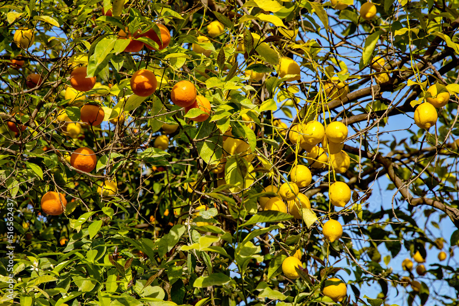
depth of the orange at x=156, y=38 ... 1.43 m
camera-to-green leaf at x=211, y=280 distance ... 1.30 m
range to the spot at x=409, y=13 ... 2.09 m
sensor-to-spot at x=7, y=147 distance ... 1.80 m
the spot at x=54, y=203 camera range ... 1.74 m
